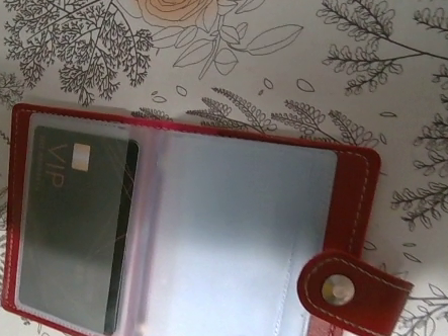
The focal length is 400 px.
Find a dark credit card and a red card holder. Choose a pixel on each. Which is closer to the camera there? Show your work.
Dark credit card: at (82, 172), depth ≈ 16.9 cm
Red card holder: at (370, 314), depth ≈ 12.9 cm
Comparison: 12.9 < 16.9
Answer: red card holder
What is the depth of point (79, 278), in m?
0.177
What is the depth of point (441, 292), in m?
0.130
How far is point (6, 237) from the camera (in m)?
0.196
